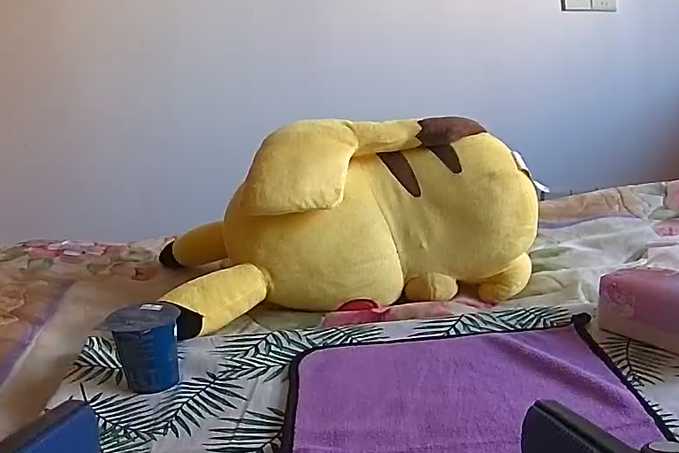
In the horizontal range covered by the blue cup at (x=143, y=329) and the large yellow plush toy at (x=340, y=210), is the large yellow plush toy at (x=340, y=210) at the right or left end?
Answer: Right
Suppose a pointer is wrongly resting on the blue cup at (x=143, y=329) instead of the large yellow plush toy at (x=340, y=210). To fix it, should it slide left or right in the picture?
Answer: Right
